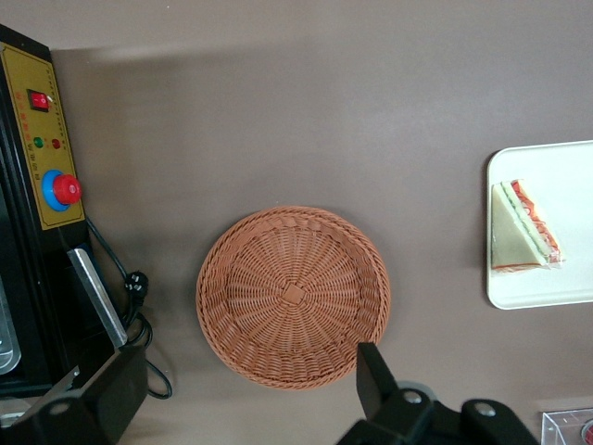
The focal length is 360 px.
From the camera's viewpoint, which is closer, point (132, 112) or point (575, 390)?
point (132, 112)

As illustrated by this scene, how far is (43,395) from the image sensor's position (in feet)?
1.532

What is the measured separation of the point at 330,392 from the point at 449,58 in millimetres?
578

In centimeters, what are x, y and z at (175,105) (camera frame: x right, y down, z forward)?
(-18.9, -18.6, 54.6)

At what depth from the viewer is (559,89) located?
0.545 metres

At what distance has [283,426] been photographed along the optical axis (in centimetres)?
64.2

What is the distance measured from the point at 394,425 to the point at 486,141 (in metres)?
0.571

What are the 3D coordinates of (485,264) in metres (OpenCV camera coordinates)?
(0.308, 0.062, 0.593)

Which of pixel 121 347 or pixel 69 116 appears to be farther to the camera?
pixel 69 116

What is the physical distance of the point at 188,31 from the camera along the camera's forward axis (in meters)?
0.529

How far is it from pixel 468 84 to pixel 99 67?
21.96 inches

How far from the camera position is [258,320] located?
59.4 centimetres

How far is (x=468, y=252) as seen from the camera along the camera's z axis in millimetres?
589

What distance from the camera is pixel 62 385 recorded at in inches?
18.21

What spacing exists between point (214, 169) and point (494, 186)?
0.443 metres

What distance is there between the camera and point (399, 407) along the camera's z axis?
9.9cm

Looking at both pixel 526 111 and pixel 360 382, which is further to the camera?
pixel 526 111

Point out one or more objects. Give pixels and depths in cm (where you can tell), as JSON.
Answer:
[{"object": "black cable", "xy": [139, 287]}, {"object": "tray", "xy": [555, 278], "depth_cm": 59.5}]
